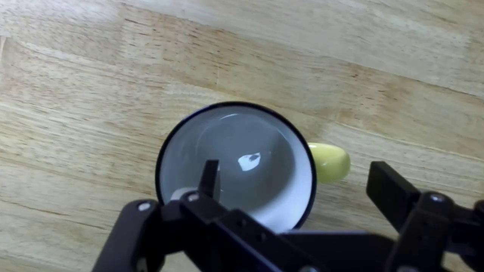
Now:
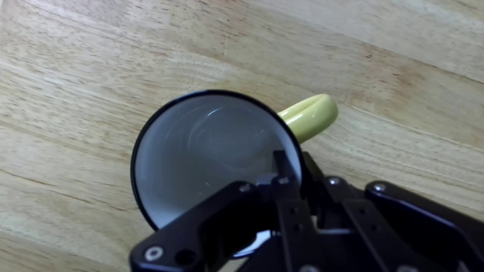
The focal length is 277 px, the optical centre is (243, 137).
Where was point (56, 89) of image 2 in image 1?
[62, 127]
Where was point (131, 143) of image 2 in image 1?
[135, 172]
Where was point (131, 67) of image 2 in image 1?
[130, 102]
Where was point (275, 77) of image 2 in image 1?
[267, 102]
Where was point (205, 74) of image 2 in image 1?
[200, 103]
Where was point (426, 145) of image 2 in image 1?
[414, 155]
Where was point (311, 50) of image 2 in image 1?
[299, 73]
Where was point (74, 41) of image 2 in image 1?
[74, 81]
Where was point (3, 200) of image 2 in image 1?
[23, 232]
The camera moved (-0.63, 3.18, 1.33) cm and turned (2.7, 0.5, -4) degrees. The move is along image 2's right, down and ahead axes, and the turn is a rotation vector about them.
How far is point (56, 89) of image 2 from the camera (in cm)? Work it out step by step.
Same point in image 1: (62, 127)
Lens distortion: small
With the camera's turn undone = (62, 127) rotated by (-2.7, -0.5, 4) degrees = (60, 127)
Disparity in y = 127 - 89 = 38 px
Pixels from centre = 127 - 137 = -10 px
Depth = (focal length · move down - pixels from centre · move ahead) / disparity = (277 · 3.18 - (-10) · 1.33) / 38 = (880.86 - (-13.3)) / 38 = 894.16 / 38 = 23.5 cm
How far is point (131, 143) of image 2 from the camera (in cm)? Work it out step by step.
Same point in image 1: (135, 172)
Lens distortion: small
With the camera's turn undone = (135, 172) rotated by (-2.7, -0.5, 4) degrees = (129, 178)
Disparity in y = 178 - 143 = 35 px
Pixels from centre = 178 - 137 = 41 px
Depth = (focal length · move down - pixels from centre · move ahead) / disparity = (277 · 3.18 - 41 · 1.33) / 35 = (880.86 - 54.53) / 35 = 826.33 / 35 = 23.6 cm
